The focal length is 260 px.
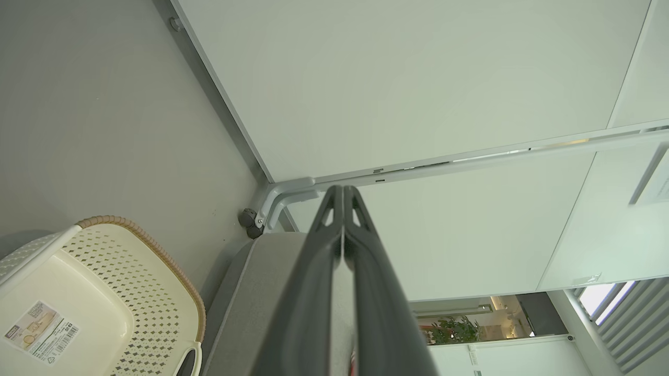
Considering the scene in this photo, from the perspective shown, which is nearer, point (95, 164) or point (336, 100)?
point (95, 164)

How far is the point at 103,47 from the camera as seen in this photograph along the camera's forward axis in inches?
19.84

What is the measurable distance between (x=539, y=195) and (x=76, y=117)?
135.2cm

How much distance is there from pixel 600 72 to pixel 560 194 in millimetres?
464

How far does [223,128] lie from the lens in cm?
86.8

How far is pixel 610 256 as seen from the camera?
3.800 feet

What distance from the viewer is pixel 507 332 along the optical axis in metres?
3.88

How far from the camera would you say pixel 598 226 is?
1037 millimetres

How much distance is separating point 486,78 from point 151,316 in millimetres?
965

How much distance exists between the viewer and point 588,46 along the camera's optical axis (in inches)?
24.36

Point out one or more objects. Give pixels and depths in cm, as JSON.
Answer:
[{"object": "green plant", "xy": [452, 329], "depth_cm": 396.6}]

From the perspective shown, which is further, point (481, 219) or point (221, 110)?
point (481, 219)

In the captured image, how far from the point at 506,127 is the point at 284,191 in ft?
2.58

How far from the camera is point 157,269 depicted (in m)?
0.42

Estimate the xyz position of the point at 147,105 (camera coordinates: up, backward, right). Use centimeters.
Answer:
(17.9, -59.4, -44.2)

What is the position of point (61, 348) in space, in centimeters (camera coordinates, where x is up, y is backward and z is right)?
(-25.9, -36.0, -41.9)

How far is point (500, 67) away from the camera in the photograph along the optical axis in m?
0.67

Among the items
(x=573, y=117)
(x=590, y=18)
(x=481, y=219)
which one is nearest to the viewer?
(x=590, y=18)
